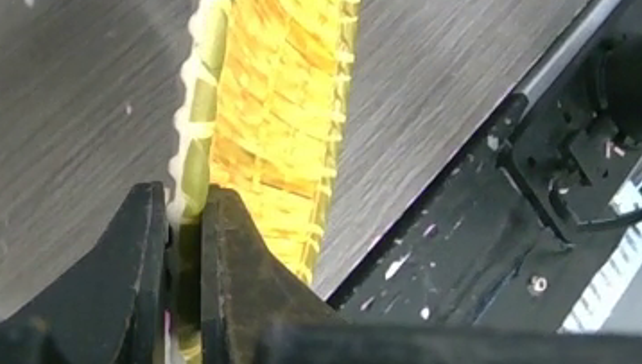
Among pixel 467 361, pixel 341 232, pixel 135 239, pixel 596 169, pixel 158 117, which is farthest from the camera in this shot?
pixel 596 169

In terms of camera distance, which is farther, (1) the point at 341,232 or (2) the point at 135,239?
(1) the point at 341,232

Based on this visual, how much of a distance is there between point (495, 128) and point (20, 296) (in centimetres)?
27.0

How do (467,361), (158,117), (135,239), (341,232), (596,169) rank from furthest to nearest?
(596,169)
(341,232)
(158,117)
(135,239)
(467,361)

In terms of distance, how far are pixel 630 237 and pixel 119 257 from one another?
1.460ft

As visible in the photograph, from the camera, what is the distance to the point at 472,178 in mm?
432

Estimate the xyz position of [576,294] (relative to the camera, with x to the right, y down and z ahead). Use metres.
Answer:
(0.137, 0.061, 0.463)

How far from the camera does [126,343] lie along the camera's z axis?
7.6 cm

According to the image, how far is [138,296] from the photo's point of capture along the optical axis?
89 mm

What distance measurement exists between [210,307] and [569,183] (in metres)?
0.397

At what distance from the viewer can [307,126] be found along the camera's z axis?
223 millimetres

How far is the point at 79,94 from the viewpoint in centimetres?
31.3

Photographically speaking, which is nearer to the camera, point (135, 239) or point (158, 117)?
point (135, 239)

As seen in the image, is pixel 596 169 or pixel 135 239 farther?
pixel 596 169

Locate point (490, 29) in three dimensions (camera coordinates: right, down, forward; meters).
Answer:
(0.093, -0.086, 0.448)

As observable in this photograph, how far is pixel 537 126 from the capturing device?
44.9 centimetres

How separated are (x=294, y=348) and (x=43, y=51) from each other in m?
0.295

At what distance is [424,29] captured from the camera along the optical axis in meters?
0.420

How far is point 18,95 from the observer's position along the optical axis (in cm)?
29.8

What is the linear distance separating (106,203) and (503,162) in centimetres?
22.5

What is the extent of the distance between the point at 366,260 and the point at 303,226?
172 millimetres

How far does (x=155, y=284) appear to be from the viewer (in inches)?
3.94

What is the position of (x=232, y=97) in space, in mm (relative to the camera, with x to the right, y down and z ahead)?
(-18, -17, 157)
